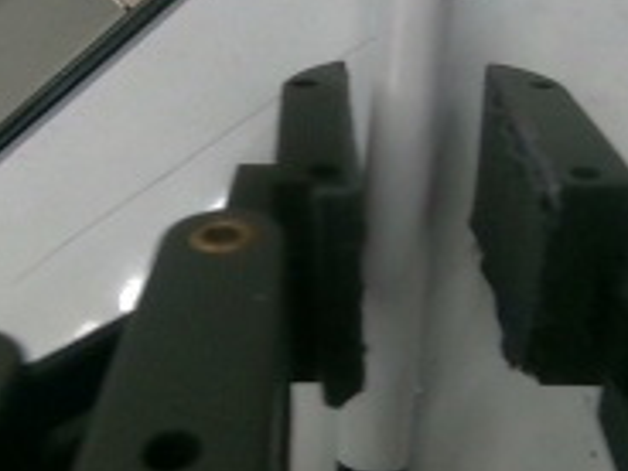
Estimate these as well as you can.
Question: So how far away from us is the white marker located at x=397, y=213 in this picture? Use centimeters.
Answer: roughly 9.7 centimeters

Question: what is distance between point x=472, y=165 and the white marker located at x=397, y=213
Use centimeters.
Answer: roughly 1.5 centimeters

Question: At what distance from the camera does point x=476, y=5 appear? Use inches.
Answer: roughly 4.3 inches

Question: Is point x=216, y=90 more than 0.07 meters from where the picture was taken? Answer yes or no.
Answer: yes

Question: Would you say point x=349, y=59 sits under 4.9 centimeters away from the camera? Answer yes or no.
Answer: no

